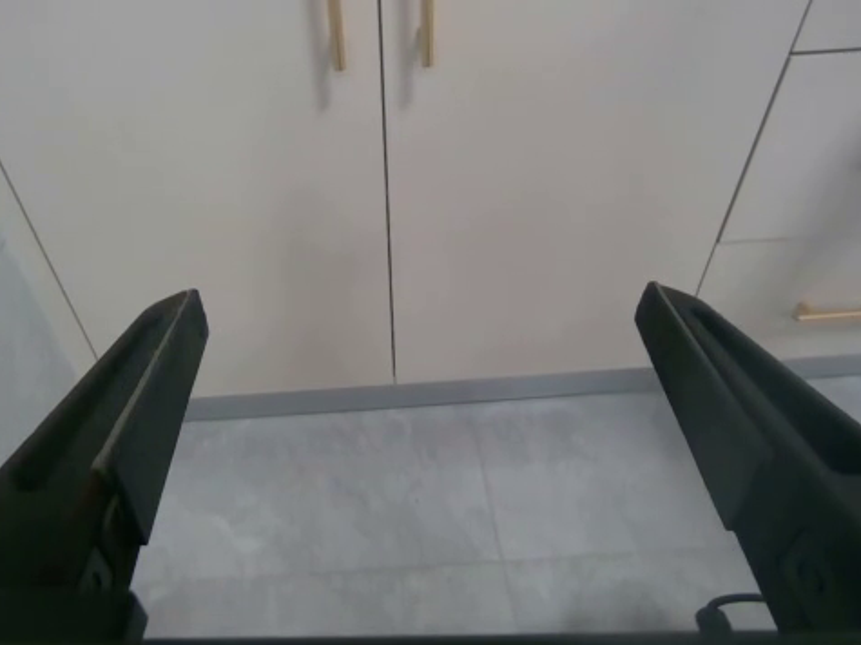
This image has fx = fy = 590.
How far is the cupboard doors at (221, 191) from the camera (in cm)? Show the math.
True span ~ 36.9 cm
Endpoints: (22, 199), (383, 185)
Span in pixels = sqrt((383 - 22)**2 + (199 - 185)**2) = 361 px
Distance from the camera = focal length * true span / span in pixels = 590 * 36.9 / 361 = 60.3 cm
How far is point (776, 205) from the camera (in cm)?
66.4
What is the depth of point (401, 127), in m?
0.57
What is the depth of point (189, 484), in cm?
86.0
